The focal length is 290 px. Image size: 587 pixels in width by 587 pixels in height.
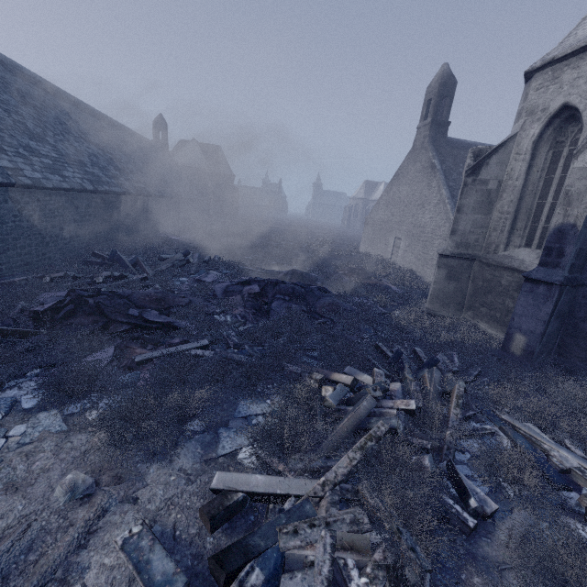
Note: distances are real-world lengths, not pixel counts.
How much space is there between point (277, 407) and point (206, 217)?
43532 mm

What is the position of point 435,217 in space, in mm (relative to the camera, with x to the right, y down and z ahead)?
(8268, -4415, 17125)

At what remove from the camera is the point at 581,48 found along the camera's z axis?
6.83m

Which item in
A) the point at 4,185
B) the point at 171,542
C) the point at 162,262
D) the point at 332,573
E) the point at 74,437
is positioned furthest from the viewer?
the point at 162,262

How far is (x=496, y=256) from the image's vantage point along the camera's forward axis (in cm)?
881

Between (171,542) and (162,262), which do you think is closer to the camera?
(171,542)

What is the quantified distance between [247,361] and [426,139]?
2040 cm

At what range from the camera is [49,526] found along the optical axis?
2.71 m

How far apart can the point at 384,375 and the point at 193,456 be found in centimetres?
351

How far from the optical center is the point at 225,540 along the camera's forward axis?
9.21 ft

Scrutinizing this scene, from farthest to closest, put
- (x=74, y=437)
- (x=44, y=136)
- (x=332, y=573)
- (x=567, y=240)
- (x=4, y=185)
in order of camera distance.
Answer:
1. (x=44, y=136)
2. (x=4, y=185)
3. (x=567, y=240)
4. (x=74, y=437)
5. (x=332, y=573)

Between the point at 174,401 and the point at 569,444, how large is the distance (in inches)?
231

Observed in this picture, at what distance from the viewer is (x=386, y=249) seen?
23594 millimetres

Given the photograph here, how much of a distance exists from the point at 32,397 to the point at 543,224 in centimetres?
1156

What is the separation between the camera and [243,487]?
3154mm

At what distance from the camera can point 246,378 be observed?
519 cm

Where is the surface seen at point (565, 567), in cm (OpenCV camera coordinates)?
(250, 252, 270)

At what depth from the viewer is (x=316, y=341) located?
6676 millimetres

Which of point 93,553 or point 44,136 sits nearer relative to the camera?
point 93,553

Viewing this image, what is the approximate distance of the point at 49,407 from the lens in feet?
13.3

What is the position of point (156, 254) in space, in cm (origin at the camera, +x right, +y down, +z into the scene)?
(-626, -178, 1340)

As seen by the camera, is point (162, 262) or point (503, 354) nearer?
point (503, 354)

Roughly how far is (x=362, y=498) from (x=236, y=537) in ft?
4.36
